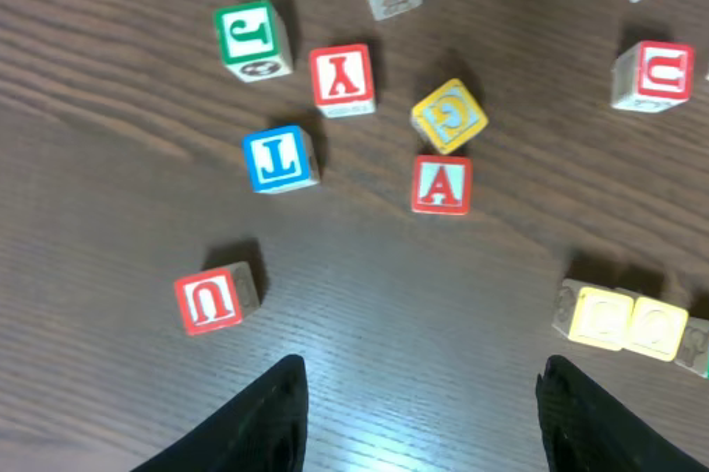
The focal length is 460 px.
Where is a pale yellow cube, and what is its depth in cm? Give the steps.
Pixel: (658, 324)
Opposite edges: (647, 356), (663, 304)
Size in pixels = sqrt((663 - 647)^2 + (356 - 304)^2) = 54 px
True size ≈ 3.0 cm
Distance from the camera = focal length * true size / size in pixels = 460 * 3.0 / 54 = 25.6 cm
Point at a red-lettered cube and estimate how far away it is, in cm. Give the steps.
Pixel: (341, 64)
Opposite edges: (312, 85), (372, 77)
Size in pixels = sqrt((372 - 312)^2 + (85 - 77)^2) = 61 px
True size ≈ 3.1 cm
Distance from the camera = focal length * true size / size in pixels = 460 * 3.1 / 61 = 23.4 cm
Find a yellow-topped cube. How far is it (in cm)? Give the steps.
Pixel: (450, 120)
Opposite edges: (425, 136), (474, 99)
Size in pixels = sqrt((474 - 425)^2 + (136 - 99)^2) = 61 px
True size ≈ 3.2 cm
Distance from the camera = focal length * true size / size in pixels = 460 * 3.2 / 61 = 24.1 cm
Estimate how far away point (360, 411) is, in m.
0.270
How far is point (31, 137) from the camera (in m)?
0.261
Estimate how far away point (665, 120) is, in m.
0.272
